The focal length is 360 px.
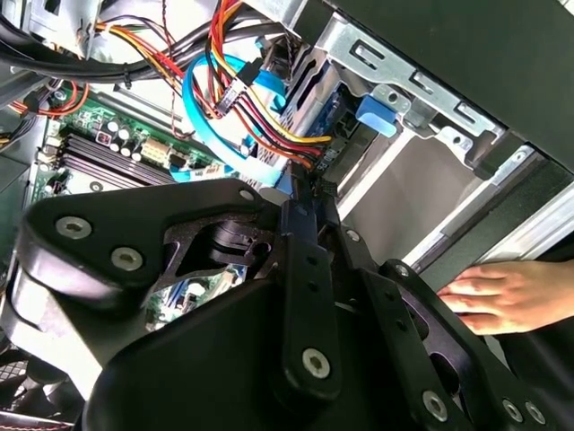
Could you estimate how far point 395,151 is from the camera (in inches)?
6.28

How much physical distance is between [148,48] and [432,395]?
0.22 m

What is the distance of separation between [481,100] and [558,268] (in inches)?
14.68

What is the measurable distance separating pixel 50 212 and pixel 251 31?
0.554 feet

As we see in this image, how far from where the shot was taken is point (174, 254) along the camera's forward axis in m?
0.10

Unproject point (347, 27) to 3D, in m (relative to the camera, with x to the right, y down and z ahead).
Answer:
(0.020, -0.061, 0.116)

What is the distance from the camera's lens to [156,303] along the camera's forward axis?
430 mm

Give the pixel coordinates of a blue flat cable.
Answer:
(192, 106)

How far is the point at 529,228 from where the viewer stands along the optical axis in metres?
0.39

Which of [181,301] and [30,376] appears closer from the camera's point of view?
[30,376]

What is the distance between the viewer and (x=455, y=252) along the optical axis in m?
0.17

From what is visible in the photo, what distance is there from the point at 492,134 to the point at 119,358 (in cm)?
15.1

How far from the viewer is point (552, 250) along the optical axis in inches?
16.60

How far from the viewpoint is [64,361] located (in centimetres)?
7.1

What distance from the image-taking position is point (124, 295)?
0.07 m

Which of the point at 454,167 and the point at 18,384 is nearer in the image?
the point at 454,167

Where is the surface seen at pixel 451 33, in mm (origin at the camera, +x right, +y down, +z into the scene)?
(54, -58, 113)
